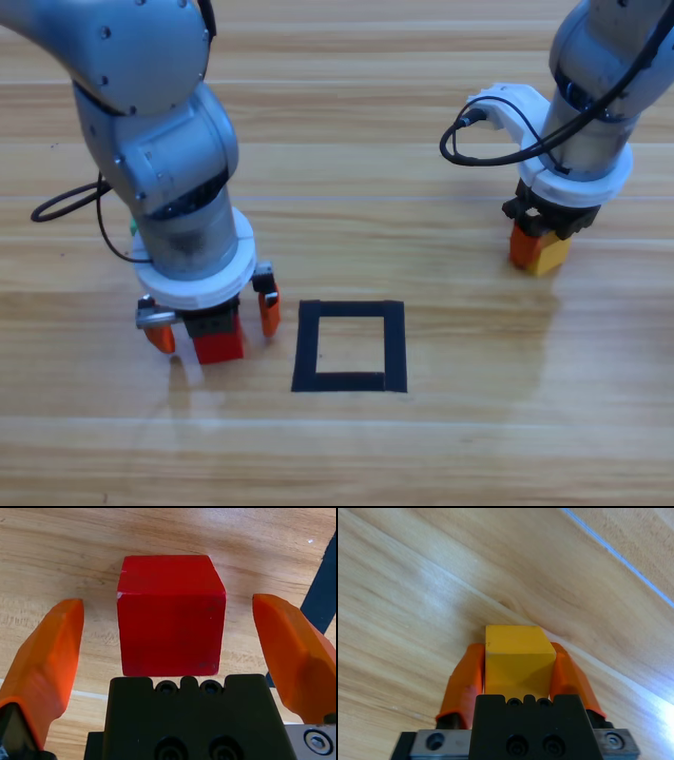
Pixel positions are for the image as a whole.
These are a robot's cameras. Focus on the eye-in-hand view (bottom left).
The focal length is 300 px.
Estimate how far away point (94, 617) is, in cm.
15.9
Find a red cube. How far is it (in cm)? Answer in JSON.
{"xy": [170, 613], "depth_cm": 10.7}
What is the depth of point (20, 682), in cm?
8.5
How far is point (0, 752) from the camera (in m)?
0.069
